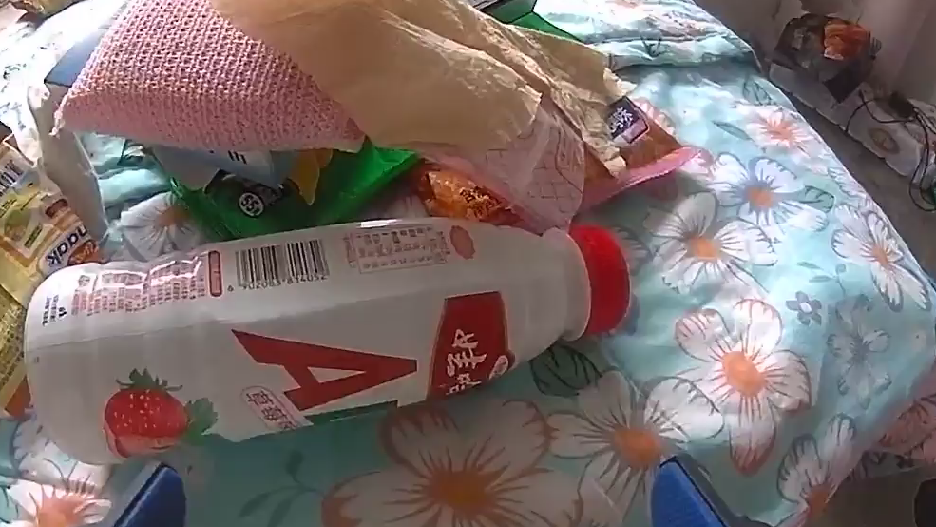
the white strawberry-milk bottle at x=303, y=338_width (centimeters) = 5.5
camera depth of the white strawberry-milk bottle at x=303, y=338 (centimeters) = 16.0
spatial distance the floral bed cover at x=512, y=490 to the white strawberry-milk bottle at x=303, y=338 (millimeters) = 82
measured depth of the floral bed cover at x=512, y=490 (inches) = 7.1
